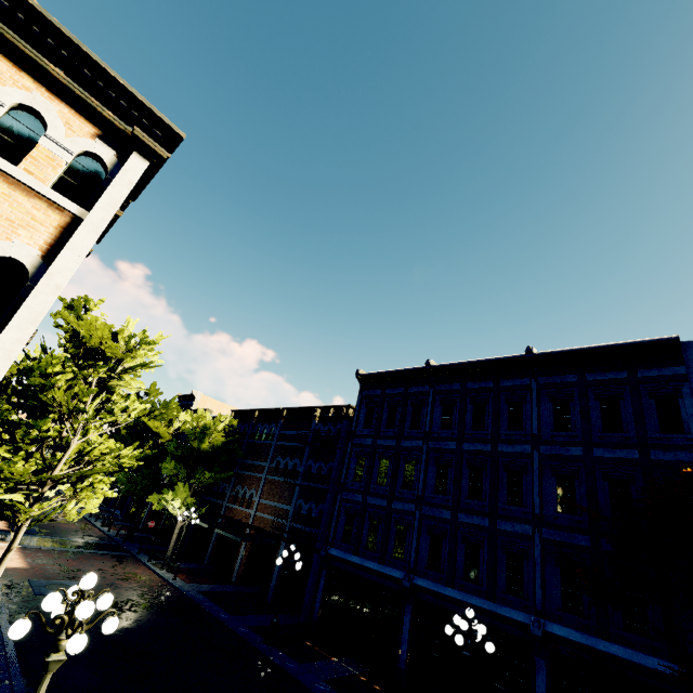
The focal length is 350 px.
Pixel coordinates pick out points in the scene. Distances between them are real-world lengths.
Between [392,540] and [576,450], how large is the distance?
8.92 metres

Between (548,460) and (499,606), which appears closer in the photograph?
(499,606)

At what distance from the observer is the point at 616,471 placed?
12.1 m

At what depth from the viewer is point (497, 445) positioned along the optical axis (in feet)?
49.2

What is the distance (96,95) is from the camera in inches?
259

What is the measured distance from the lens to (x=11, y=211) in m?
5.46

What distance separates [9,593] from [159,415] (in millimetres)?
9013

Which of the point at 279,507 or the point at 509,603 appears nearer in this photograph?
the point at 509,603

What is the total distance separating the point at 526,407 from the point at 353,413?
37.3 ft

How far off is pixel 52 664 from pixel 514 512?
13967 millimetres

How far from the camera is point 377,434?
19.5 m

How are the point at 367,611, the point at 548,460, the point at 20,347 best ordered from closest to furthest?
1. the point at 20,347
2. the point at 548,460
3. the point at 367,611

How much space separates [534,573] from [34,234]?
654 inches

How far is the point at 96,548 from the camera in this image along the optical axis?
23438 millimetres

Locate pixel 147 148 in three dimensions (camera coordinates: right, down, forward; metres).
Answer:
(-3.99, -3.97, 6.96)

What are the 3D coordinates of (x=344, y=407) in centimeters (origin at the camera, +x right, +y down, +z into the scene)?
(-11, 416, 2358)

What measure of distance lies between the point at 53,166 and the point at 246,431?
88.0 feet

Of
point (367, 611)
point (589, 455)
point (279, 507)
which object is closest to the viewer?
point (589, 455)

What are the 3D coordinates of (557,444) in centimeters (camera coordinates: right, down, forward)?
(825, 384, 1358)

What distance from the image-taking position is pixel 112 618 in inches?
233

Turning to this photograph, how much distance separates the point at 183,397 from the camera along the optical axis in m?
42.8

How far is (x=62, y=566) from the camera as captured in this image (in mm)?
18312

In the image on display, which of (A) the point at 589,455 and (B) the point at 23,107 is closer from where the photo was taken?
(B) the point at 23,107
